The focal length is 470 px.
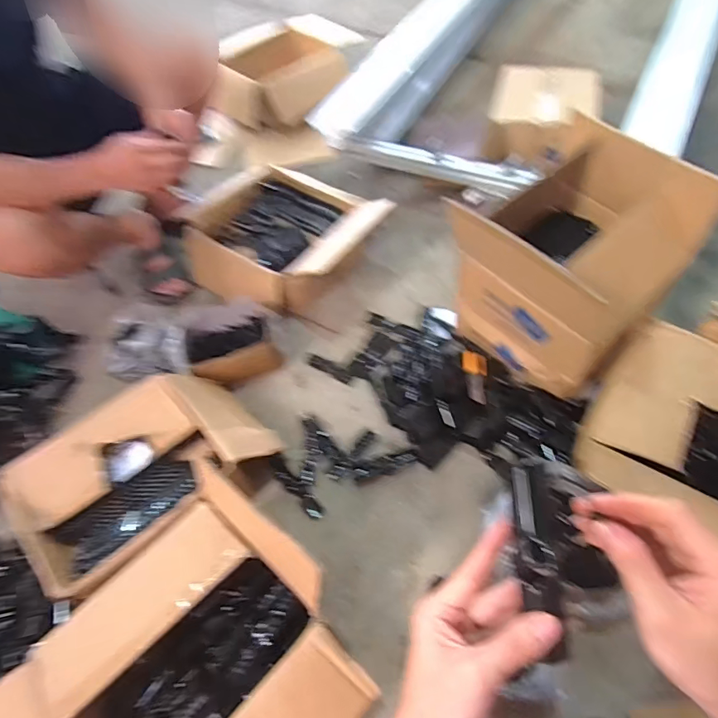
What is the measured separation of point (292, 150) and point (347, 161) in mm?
237

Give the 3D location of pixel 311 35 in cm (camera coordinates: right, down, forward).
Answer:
(-14.6, -110.4, 180.7)

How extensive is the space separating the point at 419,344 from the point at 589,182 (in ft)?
1.48

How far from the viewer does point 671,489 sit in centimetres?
62.0

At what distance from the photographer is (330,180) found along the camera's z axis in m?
1.55

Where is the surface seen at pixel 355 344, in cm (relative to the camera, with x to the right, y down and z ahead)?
(-0.1, -2.6, 111.1)

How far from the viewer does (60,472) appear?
0.84m

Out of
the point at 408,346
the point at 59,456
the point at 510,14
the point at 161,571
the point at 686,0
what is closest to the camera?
the point at 161,571

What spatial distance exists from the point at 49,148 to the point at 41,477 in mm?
668

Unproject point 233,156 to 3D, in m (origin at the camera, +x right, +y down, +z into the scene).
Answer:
(-0.394, -0.646, 1.676)

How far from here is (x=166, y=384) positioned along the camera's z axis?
94.6cm

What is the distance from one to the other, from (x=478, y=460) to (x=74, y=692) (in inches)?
28.09

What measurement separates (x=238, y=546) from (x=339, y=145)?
106.2 centimetres

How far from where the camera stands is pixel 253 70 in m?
1.84

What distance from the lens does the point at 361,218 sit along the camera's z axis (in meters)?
1.12

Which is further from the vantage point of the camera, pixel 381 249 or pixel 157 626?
pixel 381 249

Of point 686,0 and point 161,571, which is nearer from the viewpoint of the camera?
point 161,571

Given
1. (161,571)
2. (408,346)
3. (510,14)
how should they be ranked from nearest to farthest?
(161,571) → (408,346) → (510,14)

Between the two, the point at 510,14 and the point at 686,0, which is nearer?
the point at 686,0

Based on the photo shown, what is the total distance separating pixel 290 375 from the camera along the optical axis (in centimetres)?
108.5

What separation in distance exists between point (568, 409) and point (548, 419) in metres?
0.05

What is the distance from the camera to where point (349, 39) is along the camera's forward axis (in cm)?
181.6

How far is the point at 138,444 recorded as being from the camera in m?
0.90
